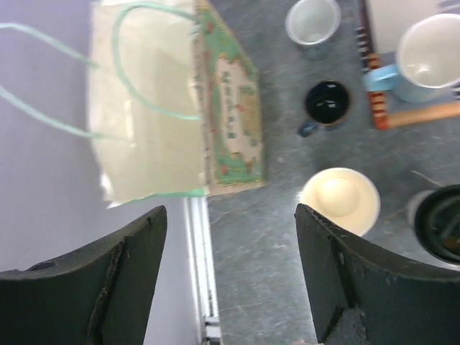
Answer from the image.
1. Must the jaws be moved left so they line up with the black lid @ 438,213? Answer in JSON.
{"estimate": false}
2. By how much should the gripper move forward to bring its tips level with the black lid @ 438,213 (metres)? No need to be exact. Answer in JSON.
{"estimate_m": 0.08}
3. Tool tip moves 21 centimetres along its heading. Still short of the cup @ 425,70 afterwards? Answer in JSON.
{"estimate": true}
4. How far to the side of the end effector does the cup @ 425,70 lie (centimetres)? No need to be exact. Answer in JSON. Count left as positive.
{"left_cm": -28}
